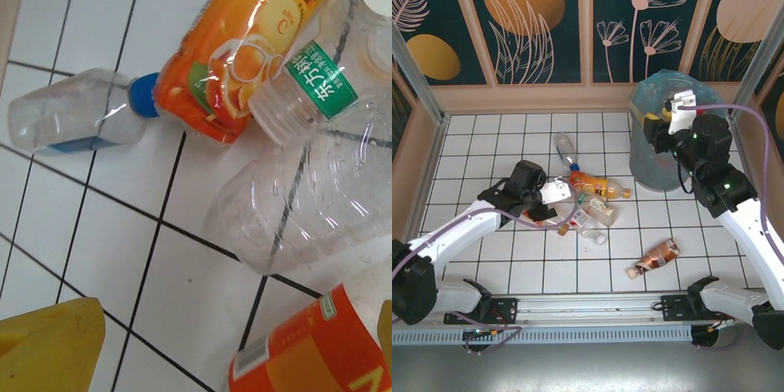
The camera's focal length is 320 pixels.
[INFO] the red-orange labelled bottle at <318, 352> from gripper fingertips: 6.9 centimeters
